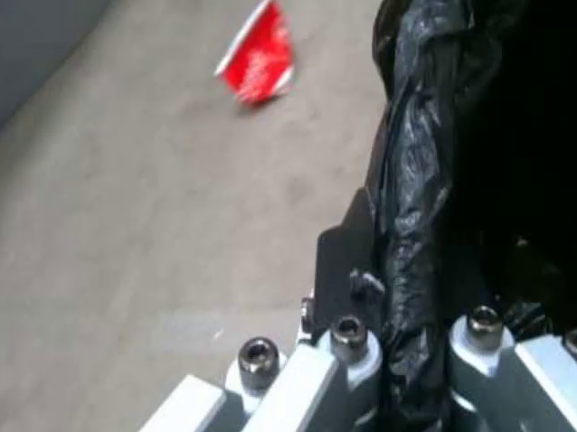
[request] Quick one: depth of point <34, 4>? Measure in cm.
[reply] 85.5
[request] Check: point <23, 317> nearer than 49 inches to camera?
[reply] yes
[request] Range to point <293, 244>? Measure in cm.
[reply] 55.1
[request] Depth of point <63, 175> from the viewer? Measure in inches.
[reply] 28.8
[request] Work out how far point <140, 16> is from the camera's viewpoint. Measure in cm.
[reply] 96.4
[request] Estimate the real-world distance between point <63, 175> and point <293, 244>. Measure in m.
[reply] 0.409
